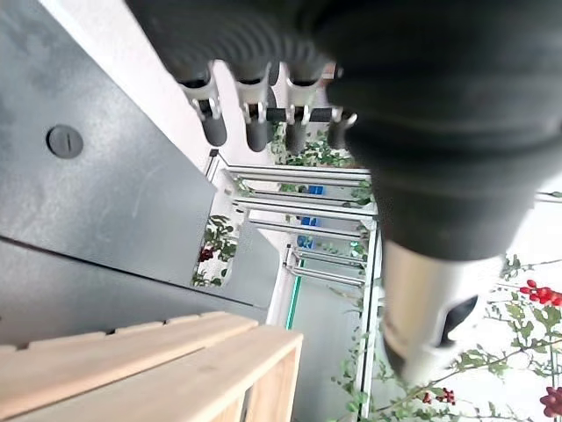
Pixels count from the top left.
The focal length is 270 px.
Q: Please tell me the depth of pixel (220, 250) as seen from the camera. Report lengths in cm.
A: 44.6
Q: Please tell me the depth of pixel (428, 231) as seen from the camera. Report lengths in cm.
A: 6.1
Q: Please tell me the depth of pixel (16, 394) as seen from the camera. Report lengths in cm.
A: 13.0
Q: Please tell me the depth of pixel (12, 101) as seen from the camera. Report lengths in cm.
A: 17.6
